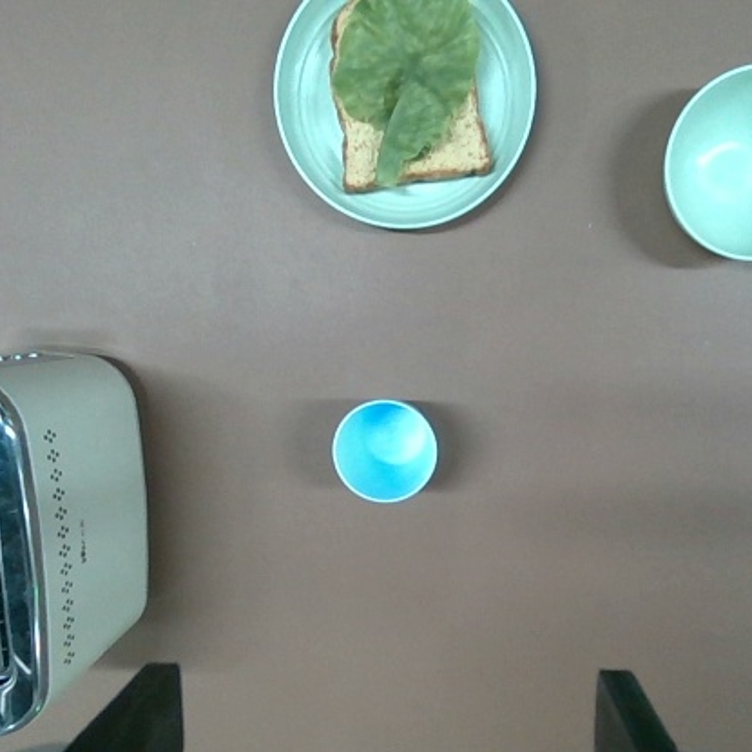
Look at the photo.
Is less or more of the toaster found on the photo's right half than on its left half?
Less
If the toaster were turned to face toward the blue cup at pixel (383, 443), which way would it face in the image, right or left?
Right
